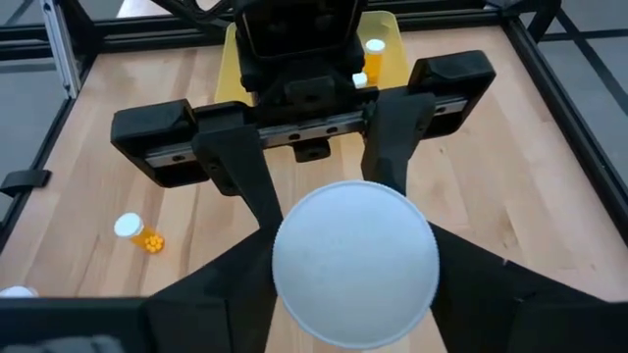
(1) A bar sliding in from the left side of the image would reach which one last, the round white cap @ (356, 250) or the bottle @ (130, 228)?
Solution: the round white cap
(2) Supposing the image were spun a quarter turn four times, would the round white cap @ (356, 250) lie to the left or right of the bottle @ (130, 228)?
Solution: right
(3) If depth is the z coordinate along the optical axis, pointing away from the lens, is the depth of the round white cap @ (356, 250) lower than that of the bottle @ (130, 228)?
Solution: yes
